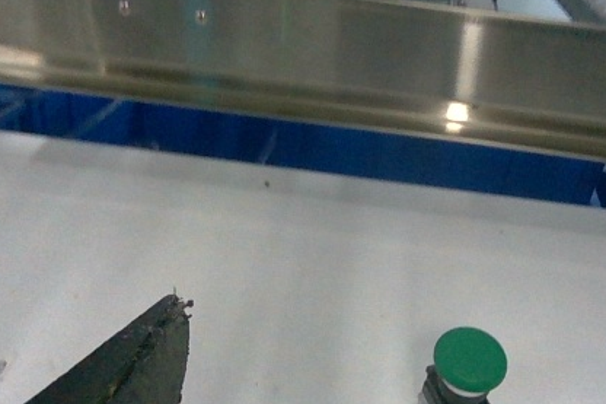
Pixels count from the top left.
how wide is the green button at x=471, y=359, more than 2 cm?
yes
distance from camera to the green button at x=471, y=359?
11.8 in
